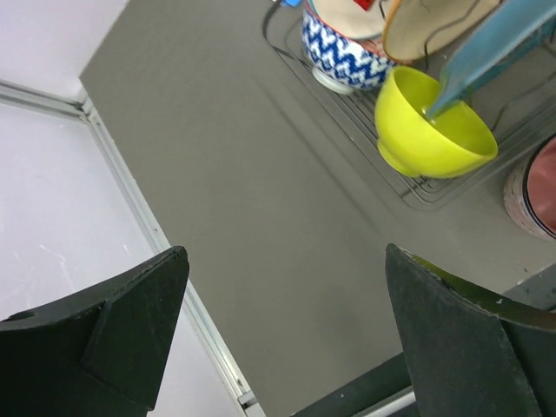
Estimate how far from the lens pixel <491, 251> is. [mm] roughly 338 mm
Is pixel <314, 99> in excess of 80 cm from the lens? no
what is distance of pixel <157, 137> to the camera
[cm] roughly 55.4 cm
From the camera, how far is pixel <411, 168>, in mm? roughly 281 mm
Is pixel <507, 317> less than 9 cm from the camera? yes
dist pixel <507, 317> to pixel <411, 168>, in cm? roughly 22.5 cm
